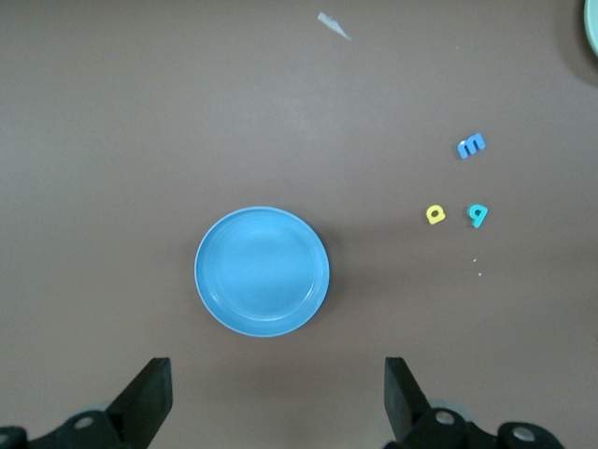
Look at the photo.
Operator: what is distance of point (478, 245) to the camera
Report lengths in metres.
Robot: Approximately 0.540 m.
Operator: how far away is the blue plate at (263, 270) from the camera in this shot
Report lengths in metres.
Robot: Approximately 0.546 m.
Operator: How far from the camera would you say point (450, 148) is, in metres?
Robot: Approximately 0.516 m.
